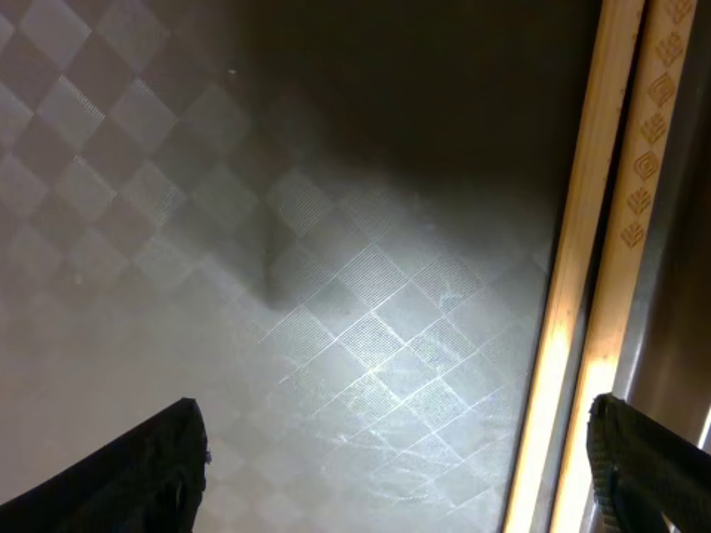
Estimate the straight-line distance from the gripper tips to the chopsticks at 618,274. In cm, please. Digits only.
6.1
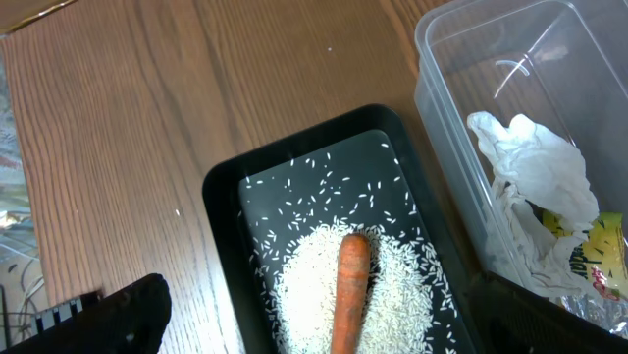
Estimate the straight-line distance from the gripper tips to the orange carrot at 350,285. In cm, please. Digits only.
18.3
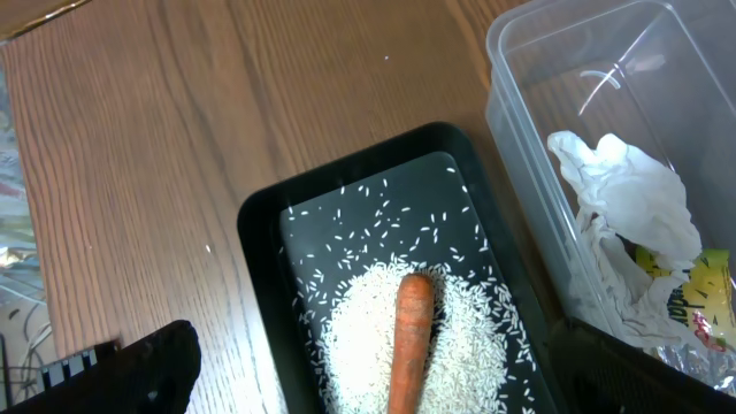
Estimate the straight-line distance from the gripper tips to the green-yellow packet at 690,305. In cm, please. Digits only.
27.5
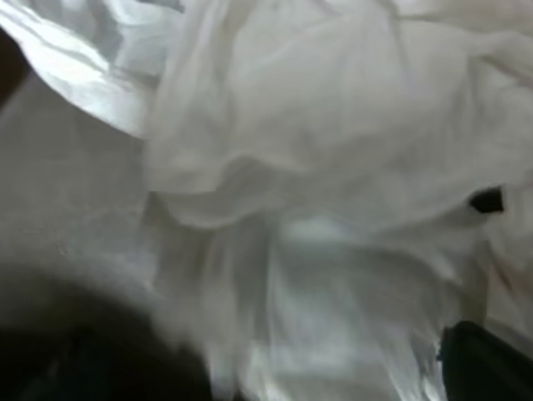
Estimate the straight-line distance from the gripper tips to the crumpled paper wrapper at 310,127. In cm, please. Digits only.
4.4
